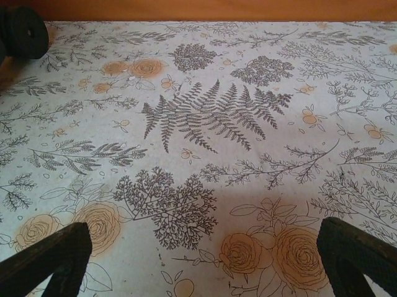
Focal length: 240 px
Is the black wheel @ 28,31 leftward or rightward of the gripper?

left

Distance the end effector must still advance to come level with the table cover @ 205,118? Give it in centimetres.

15.4

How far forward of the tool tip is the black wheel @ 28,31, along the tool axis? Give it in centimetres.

25.0

